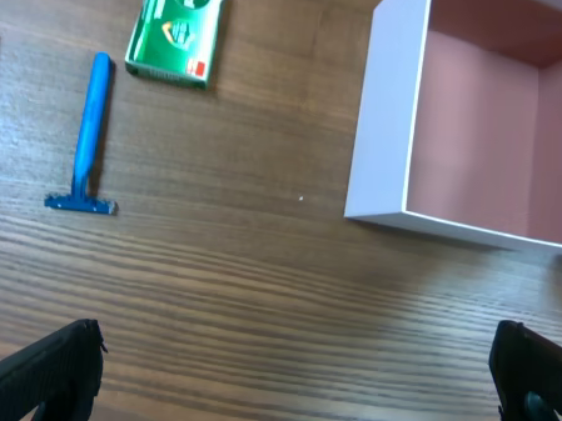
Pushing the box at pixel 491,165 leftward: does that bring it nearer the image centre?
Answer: yes
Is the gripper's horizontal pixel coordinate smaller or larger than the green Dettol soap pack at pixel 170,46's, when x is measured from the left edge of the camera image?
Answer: larger
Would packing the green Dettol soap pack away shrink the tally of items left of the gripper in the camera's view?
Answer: yes
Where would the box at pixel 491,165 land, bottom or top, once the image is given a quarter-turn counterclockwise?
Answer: top
